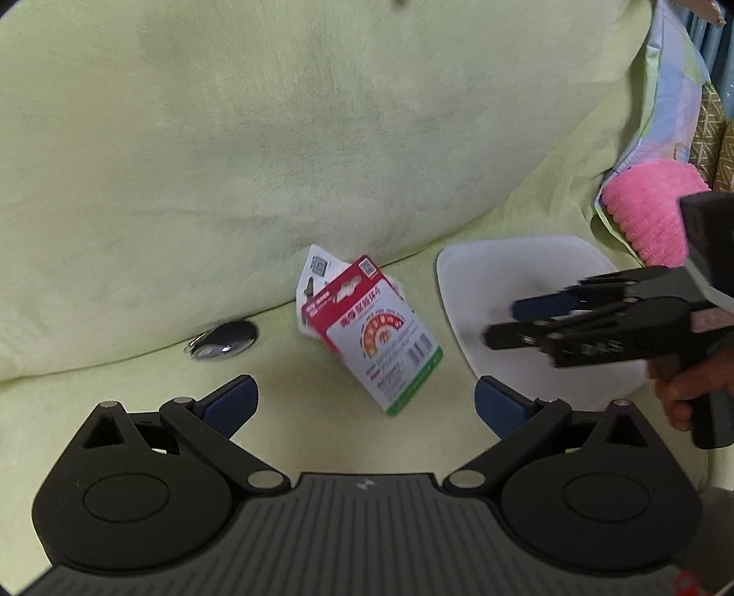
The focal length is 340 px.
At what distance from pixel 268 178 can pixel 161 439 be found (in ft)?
0.616

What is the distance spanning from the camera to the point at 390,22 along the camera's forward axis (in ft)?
0.549

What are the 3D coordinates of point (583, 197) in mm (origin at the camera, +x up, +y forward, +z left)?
(158, 445, -334)

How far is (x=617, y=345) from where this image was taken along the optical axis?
5.20 inches

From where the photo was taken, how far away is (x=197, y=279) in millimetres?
261

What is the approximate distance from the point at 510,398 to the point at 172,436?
110 mm

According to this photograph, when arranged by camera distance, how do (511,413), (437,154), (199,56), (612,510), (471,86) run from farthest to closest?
(437,154) → (471,86) → (199,56) → (511,413) → (612,510)

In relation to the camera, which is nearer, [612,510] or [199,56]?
[612,510]

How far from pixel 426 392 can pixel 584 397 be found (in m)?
0.155

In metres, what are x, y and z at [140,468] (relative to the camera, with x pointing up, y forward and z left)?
(-0.036, 0.054, 0.048)

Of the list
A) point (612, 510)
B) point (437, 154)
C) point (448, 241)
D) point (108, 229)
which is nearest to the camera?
point (612, 510)

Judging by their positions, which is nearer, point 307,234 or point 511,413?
point 511,413

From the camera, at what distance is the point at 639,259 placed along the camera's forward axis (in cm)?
39.6

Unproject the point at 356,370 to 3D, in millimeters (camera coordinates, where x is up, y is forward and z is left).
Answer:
(-53, 254, 10)

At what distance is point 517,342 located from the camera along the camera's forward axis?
0.634ft

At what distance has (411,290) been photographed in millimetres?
335

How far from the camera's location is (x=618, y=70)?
0.274 metres

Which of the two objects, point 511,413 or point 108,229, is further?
point 108,229

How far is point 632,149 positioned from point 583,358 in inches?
17.42

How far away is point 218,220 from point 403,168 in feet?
0.503

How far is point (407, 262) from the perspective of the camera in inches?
14.06

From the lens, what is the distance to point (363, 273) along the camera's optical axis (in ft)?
0.896

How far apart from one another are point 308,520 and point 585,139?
51.4 centimetres
